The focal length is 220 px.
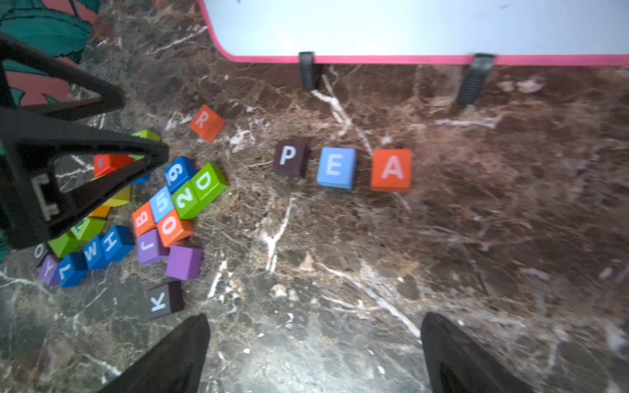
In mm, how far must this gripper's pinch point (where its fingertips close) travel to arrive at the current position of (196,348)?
47

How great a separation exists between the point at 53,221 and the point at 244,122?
0.577 ft

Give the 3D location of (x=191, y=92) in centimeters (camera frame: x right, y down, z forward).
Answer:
(-15.8, -13.4, 29.1)

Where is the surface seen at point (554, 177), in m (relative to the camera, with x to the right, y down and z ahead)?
(0.173, -0.016, 0.156)

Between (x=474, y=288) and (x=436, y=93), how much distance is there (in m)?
0.150

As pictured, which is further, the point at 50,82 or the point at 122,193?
the point at 50,82

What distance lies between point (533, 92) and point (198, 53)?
36.8 centimetres

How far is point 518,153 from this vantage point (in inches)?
6.50

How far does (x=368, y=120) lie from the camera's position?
208 millimetres

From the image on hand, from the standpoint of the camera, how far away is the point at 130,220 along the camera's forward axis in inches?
11.24

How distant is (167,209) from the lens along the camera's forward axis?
24.8 cm

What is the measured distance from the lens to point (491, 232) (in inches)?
6.38

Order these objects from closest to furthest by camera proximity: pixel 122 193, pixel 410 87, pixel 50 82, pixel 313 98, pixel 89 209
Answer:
pixel 89 209 → pixel 410 87 → pixel 313 98 → pixel 122 193 → pixel 50 82

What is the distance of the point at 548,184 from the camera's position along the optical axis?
0.156m

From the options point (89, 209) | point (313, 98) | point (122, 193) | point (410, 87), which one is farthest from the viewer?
point (122, 193)

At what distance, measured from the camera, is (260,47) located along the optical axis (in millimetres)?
221

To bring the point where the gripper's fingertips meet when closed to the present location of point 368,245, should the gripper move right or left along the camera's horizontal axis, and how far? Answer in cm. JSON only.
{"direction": "right", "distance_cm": 4.8}

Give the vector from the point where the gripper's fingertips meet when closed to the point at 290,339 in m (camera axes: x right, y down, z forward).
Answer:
(-0.019, 0.062, 0.099)

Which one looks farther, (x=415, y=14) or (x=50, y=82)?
(x=50, y=82)

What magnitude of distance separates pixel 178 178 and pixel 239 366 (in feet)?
0.632

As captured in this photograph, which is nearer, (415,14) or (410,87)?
(415,14)

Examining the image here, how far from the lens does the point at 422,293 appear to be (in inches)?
6.66

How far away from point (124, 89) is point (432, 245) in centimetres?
46.4

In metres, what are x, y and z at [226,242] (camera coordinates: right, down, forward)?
(-0.089, 0.040, 0.233)

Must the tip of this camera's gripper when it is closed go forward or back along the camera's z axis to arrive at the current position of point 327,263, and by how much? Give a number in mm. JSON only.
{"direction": "forward", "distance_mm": 101}

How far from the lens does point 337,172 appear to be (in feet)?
0.630

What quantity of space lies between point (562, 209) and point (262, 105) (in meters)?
0.270
